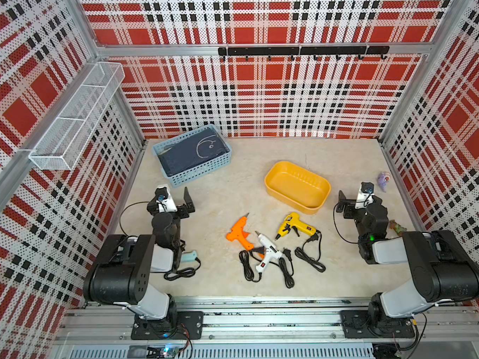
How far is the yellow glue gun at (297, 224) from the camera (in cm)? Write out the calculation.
Actual size ≈ 9.3 cm
Endpoints: (296, 212), (298, 237)
Size in the image = √((298 − 296)² + (237 − 212)²) = 25 px
Focal length ≈ 260 px
Distance from the camera = focal length × actual size / size in the image = 260 × 9.3 / 25 = 96.7 cm
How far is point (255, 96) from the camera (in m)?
1.111
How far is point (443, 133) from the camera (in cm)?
90.6
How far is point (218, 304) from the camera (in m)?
0.819
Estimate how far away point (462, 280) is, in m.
0.449
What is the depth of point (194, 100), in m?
1.124
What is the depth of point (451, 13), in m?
0.819
